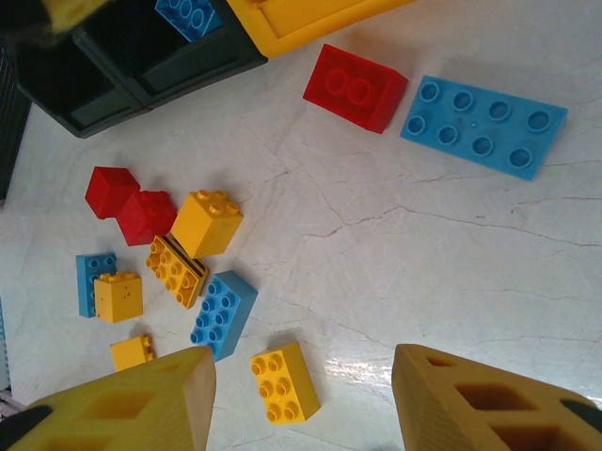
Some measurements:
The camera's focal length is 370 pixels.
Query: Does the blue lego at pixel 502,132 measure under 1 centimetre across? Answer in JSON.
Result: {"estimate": false}
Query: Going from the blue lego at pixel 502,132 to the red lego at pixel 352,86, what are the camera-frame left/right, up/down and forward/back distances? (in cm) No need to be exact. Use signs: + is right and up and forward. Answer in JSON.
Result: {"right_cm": -6, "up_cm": 3, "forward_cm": 4}
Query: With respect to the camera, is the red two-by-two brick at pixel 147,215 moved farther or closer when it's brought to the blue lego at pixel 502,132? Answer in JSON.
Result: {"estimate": "closer"}
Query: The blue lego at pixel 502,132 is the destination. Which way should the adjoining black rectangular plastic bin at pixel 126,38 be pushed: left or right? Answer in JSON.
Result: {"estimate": "right"}
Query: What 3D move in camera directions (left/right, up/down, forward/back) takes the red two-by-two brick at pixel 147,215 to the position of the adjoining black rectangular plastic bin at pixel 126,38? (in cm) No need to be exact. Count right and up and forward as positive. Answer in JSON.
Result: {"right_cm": 0, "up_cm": 13, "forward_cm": -3}
